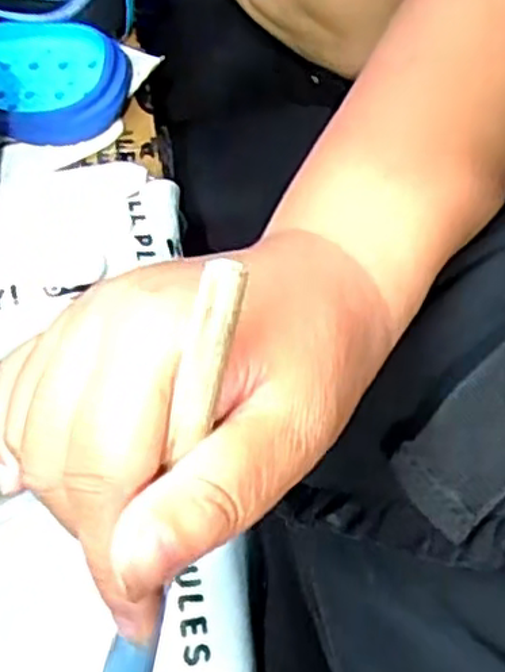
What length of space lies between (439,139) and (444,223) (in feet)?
0.094

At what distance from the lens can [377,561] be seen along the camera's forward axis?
0.921ft

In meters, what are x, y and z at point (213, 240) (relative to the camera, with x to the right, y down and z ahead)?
(-0.028, -0.068, 0.560)

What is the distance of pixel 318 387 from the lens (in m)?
0.214

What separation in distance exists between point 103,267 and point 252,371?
0.313 meters

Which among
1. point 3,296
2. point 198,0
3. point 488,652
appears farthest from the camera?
point 198,0

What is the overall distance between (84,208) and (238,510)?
361mm

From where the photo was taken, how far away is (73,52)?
53.0 cm

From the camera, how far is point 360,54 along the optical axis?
0.548 metres

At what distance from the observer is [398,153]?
0.258 metres

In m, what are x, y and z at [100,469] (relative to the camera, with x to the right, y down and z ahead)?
(-0.036, 0.031, 0.194)

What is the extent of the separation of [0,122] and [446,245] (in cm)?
36.4

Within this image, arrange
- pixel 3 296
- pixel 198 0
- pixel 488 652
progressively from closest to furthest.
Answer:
pixel 488 652, pixel 3 296, pixel 198 0

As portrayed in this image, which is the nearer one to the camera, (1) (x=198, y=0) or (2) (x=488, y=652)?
(2) (x=488, y=652)

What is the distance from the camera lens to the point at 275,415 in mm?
208

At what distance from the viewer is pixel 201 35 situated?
2.337 ft

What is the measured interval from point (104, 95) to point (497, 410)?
0.369 m

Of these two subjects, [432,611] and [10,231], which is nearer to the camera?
[432,611]

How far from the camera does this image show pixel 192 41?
2.327 ft

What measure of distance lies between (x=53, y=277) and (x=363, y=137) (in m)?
0.286

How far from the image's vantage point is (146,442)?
0.196 metres

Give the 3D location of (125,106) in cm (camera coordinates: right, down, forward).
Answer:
(-8.8, -15.9, 53.7)
